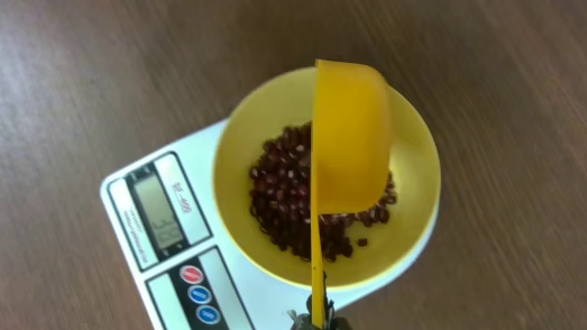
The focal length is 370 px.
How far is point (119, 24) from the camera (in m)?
0.29
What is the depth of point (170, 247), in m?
0.25
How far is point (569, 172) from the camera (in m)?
0.28
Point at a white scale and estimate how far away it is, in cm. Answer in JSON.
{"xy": [217, 304], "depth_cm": 23.9}
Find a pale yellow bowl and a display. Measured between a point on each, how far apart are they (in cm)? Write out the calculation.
Pale yellow bowl: pixel (277, 107), depth ≈ 21.6 cm
Display: pixel (149, 191), depth ≈ 25.2 cm
Difference across the image ≈ 10.6 cm
Depth difference = 25.2 - 21.6 = 3.6 cm
Total distance = √(difference across the image² + depth difference²) = √(10.6² + 3.6²) = 11.2 cm
